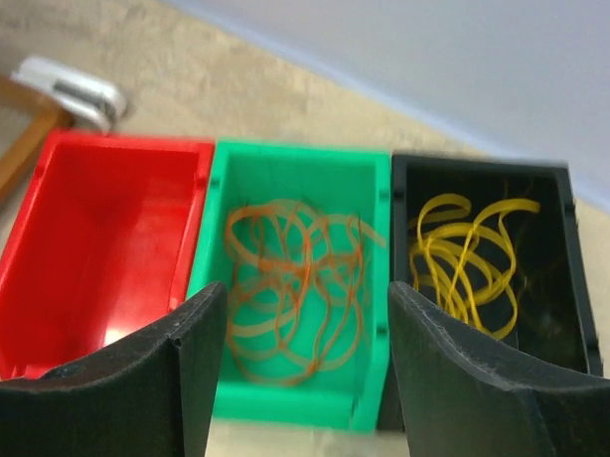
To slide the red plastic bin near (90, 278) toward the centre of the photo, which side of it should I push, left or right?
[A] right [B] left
B
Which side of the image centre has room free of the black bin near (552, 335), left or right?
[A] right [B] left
B
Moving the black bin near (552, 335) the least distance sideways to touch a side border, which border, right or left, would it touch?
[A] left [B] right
B
